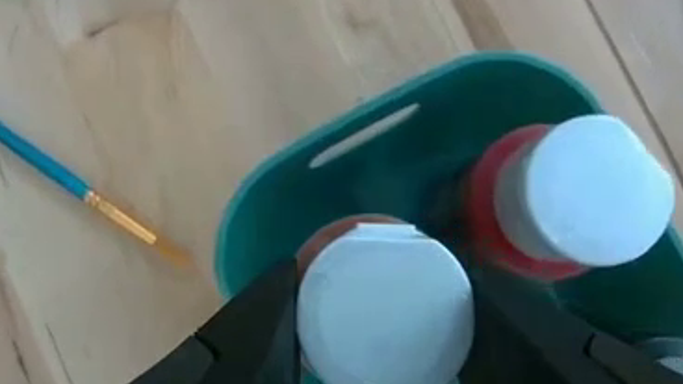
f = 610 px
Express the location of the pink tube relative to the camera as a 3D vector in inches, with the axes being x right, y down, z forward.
(1.7, 0.0, 4.1)

